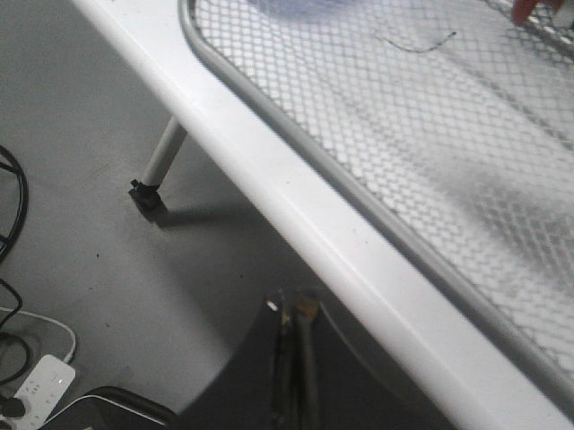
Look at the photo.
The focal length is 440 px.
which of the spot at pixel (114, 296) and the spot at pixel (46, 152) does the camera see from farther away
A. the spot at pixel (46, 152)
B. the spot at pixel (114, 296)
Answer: A
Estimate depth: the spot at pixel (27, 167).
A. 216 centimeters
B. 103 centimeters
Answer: B
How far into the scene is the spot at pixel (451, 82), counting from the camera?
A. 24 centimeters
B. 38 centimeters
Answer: A
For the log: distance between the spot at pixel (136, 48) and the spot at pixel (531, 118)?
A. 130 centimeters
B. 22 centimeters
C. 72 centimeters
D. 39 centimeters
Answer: B
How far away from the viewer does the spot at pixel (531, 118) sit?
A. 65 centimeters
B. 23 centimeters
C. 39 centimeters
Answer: B
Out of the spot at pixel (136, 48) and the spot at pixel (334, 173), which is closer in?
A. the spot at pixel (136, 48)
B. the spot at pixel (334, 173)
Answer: B
